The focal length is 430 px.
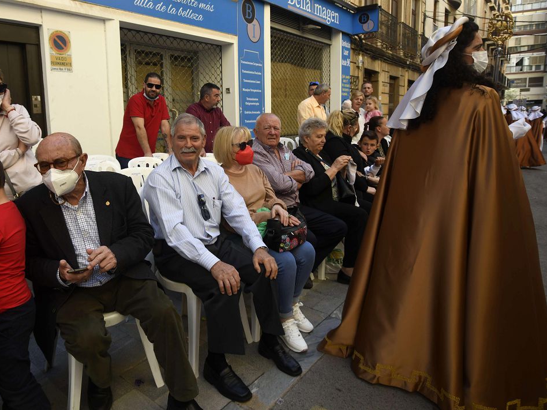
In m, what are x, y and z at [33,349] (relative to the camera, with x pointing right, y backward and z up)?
(-1.56, -2.80, -0.94)

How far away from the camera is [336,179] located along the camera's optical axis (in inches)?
163

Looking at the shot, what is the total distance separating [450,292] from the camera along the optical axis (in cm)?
217

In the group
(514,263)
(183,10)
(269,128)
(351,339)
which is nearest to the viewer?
(514,263)

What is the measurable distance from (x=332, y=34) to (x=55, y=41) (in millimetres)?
7717

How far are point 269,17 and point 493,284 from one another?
296 inches

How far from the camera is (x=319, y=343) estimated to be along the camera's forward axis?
2849mm

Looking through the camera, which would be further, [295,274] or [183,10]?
[183,10]

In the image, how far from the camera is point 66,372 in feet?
8.40

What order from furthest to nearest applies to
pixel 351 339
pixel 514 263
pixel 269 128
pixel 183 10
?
pixel 183 10
pixel 269 128
pixel 351 339
pixel 514 263

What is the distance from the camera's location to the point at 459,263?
2.16 meters

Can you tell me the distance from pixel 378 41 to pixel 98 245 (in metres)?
13.2

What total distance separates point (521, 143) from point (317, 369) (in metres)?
11.9

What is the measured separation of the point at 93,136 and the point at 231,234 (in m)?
3.30

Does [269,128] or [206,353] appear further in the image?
[269,128]

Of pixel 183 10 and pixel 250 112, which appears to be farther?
pixel 250 112

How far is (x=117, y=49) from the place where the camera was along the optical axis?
5.61 meters

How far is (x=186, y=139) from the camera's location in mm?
2679

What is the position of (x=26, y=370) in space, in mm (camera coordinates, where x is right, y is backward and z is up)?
(-1129, -1976, -758)

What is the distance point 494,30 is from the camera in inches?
758

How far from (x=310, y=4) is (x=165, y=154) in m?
6.41

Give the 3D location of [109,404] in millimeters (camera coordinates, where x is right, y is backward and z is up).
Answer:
(-839, -2209, -1024)

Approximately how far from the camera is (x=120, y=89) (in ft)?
18.7
